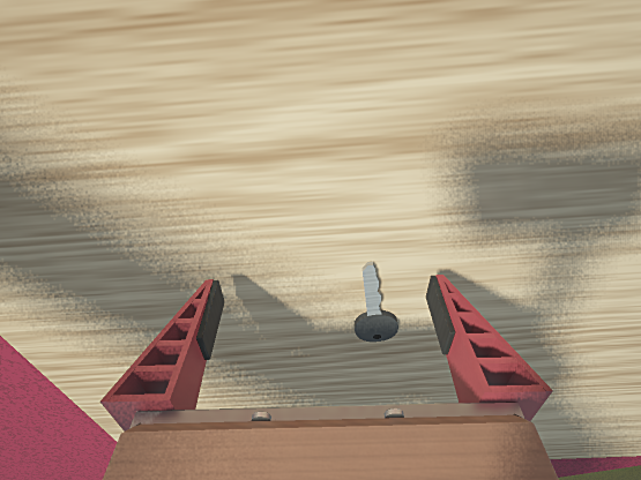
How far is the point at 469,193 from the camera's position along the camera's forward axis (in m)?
0.127

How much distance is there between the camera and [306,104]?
108mm

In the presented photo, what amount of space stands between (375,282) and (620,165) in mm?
92

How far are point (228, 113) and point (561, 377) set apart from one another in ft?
0.731

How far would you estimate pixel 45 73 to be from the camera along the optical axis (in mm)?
103

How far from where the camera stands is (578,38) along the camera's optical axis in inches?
3.80

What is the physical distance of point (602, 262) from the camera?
0.487 feet

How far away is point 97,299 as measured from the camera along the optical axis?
0.163 meters

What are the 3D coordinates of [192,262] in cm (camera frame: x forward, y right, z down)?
(14.9, -5.1, 0.9)

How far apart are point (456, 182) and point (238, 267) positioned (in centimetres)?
8.9

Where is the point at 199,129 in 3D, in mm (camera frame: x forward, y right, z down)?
(113, -37, -33)

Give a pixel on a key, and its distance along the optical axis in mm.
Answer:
[374,317], 167 mm

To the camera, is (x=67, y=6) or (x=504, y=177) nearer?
(x=67, y=6)

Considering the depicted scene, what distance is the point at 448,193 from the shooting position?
12.7 cm

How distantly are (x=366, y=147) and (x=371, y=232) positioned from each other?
35 millimetres

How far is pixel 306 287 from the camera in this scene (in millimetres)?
158
